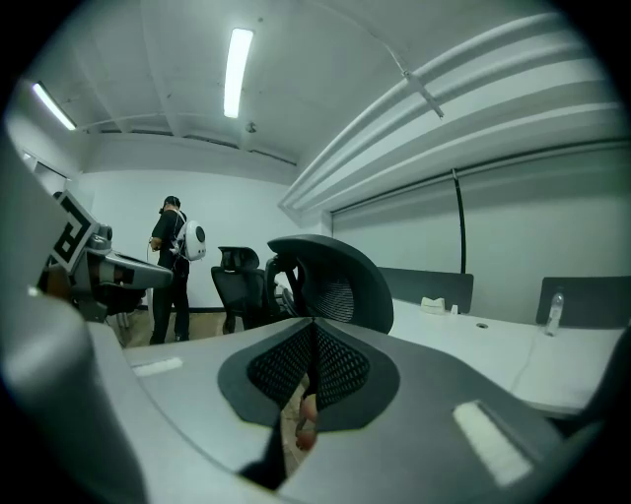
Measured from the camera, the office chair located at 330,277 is 0.24 meters away.
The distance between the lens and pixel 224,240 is 2.25 meters.
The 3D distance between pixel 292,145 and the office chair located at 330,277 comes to 3.20 meters.
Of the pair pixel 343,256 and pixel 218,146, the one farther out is pixel 218,146.
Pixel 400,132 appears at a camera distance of 0.99 meters.
